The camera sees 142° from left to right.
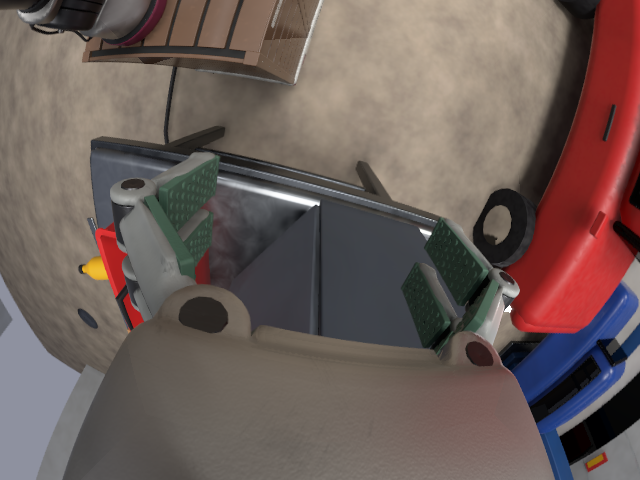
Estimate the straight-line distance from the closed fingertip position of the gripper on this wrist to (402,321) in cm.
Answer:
19.0

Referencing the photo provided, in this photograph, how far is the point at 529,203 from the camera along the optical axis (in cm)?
113.8

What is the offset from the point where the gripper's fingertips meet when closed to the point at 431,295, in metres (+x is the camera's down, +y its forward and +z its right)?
(0.032, -0.013, 0.053)

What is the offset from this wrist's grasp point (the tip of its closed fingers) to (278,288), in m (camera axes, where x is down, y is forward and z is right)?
(0.073, 0.224, -0.059)

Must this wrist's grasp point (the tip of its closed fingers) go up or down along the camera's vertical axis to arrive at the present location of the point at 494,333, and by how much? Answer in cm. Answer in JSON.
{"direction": "down", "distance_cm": 3.4}

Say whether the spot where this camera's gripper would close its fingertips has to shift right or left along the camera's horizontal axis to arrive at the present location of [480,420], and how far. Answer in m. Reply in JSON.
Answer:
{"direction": "right", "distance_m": 0.025}

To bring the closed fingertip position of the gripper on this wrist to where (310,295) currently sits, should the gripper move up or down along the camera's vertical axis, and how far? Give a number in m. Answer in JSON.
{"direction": "down", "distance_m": 0.065}

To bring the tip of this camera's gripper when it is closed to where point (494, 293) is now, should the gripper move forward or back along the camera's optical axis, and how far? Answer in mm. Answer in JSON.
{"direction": "back", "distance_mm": 57}

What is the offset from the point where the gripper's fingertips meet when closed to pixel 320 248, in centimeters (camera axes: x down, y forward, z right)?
(1.7, 22.3, -0.1)

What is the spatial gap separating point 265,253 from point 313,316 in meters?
0.295

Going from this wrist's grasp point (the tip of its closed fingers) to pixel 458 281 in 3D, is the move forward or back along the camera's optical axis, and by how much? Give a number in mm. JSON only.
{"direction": "back", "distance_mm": 30}

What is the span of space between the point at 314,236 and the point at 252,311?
14.7 centimetres

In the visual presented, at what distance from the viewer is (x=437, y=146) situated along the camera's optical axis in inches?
50.47

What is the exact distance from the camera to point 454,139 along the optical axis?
4.113 feet

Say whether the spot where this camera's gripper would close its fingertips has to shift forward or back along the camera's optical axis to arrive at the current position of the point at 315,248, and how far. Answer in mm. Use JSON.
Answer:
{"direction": "forward", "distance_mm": 226}

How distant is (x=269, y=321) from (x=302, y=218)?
0.232 metres

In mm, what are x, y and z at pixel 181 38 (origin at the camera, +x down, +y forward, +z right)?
(-409, 355, -281)

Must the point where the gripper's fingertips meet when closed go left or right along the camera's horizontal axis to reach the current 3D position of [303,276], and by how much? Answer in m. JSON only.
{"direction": "left", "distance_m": 0.022}

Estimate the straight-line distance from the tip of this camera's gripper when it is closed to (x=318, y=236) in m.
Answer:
0.262

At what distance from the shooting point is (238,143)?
4.221 feet
